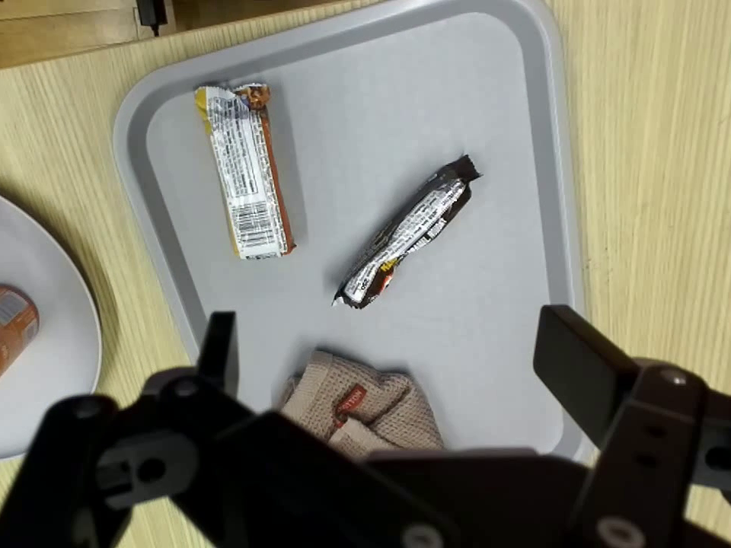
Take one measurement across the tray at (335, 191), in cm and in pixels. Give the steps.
Actual size ~ 30.8 cm
Edges: (150, 255), (576, 222)
Apparent size = sqrt((576 - 150)**2 + (255 - 222)**2) = 427 px
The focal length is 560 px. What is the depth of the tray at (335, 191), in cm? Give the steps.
Depth = focal length * actual size / apparent size = 560 * 30.8 / 427 = 40.4 cm
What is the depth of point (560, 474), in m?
0.09
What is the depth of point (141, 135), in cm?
39.4
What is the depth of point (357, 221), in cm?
41.4
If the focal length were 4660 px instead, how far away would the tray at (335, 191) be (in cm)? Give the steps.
Depth = focal length * actual size / apparent size = 4660 * 30.8 / 427 = 336.1 cm
